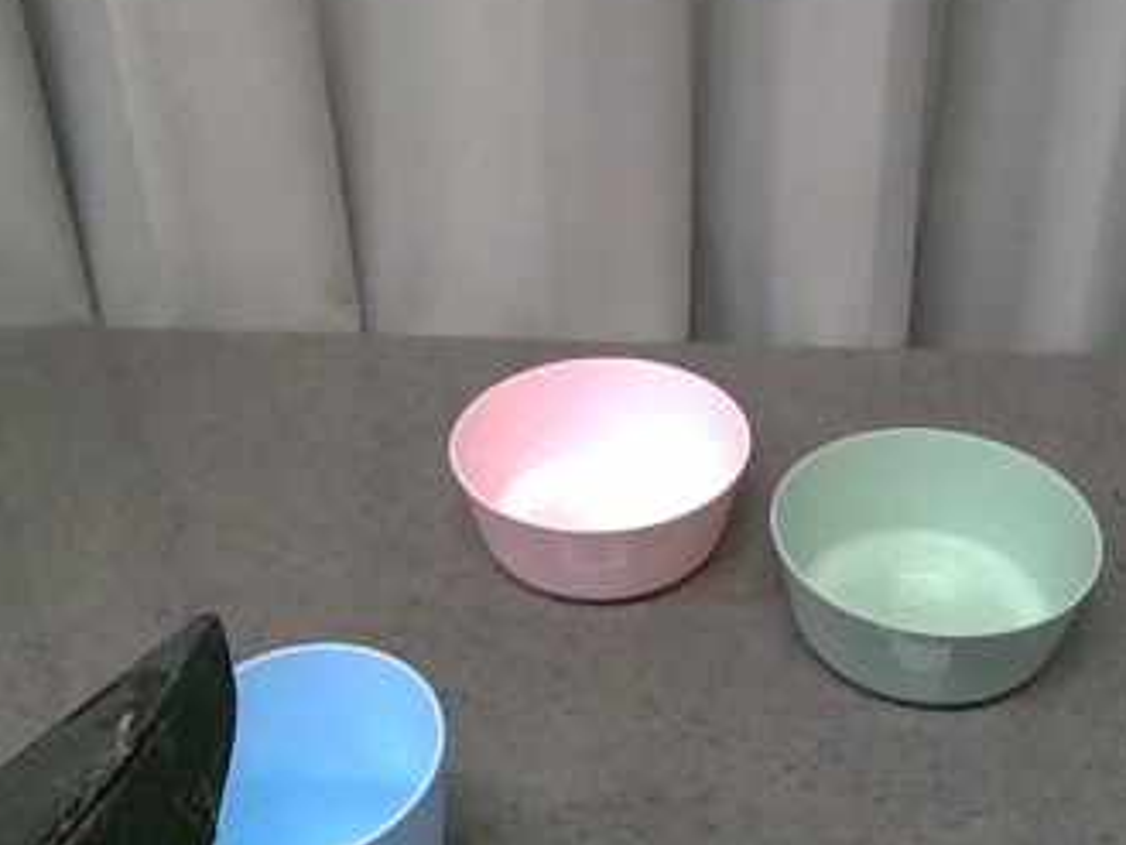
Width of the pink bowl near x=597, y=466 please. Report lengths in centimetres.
11 centimetres

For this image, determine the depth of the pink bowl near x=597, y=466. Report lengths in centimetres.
60 centimetres

